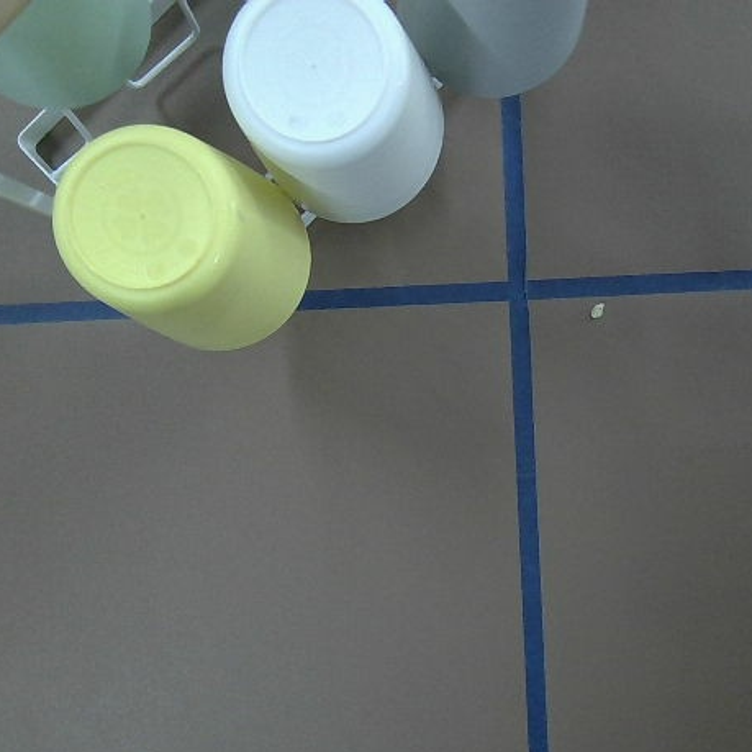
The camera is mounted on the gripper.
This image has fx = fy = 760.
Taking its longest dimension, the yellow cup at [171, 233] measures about 0.10 m.
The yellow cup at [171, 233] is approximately 0.06 m in width.
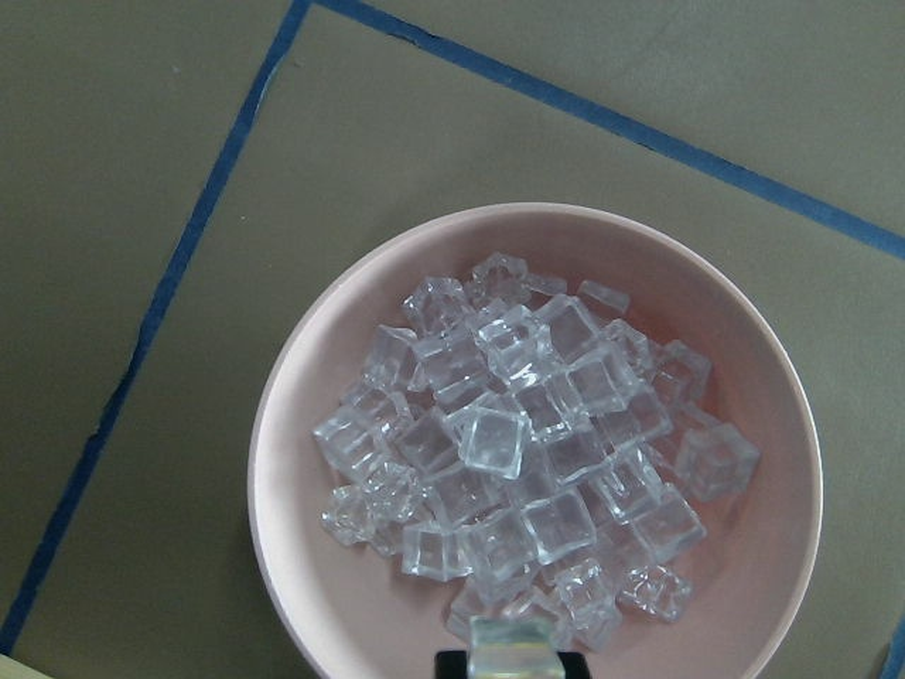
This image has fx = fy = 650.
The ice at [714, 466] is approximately 0.03 m in width.
